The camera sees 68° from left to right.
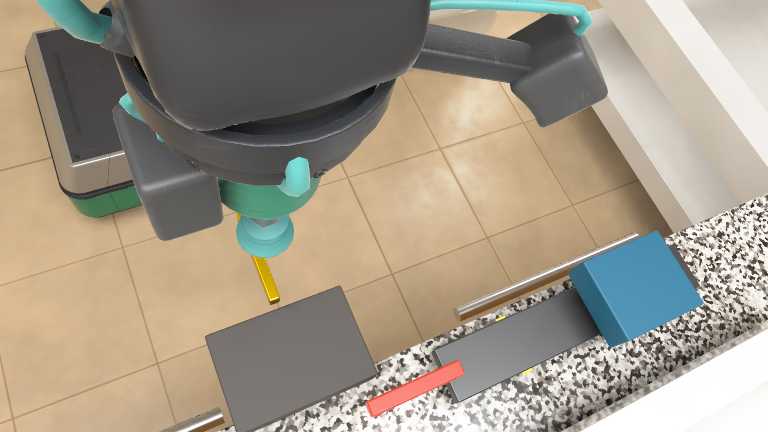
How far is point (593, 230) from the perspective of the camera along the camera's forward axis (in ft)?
5.818

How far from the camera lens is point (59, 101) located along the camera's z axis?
1.347 metres

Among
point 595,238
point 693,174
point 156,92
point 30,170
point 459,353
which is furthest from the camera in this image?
point 595,238

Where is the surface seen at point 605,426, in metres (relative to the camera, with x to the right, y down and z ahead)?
(0.194, 0.185, 0.499)

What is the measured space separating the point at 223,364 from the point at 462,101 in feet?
5.047

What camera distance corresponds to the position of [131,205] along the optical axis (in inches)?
57.67

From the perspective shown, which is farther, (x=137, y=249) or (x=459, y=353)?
(x=137, y=249)

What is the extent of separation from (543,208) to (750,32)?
97.0 centimetres

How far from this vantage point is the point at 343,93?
0.413 feet

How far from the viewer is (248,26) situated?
0.345 feet

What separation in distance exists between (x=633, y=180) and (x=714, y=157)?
0.452m

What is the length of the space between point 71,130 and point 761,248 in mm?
1368

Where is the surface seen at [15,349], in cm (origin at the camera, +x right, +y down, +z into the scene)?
(-86.9, 31.5, 134.1)

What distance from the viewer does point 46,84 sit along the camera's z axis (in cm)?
136.1

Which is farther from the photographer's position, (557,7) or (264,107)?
(557,7)

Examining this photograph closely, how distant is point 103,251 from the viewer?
4.827 feet

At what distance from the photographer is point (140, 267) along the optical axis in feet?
4.829

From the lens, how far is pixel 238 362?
0.493 m

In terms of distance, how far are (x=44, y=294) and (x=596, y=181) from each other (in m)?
1.624

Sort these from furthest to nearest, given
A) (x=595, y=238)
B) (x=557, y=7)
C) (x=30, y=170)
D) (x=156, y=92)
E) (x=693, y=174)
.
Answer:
1. (x=595, y=238)
2. (x=693, y=174)
3. (x=30, y=170)
4. (x=557, y=7)
5. (x=156, y=92)

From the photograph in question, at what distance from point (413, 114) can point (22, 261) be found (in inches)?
45.90

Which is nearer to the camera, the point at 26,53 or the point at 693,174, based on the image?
the point at 26,53

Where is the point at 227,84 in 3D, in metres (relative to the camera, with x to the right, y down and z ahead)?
(-0.030, -0.025, 0.110)
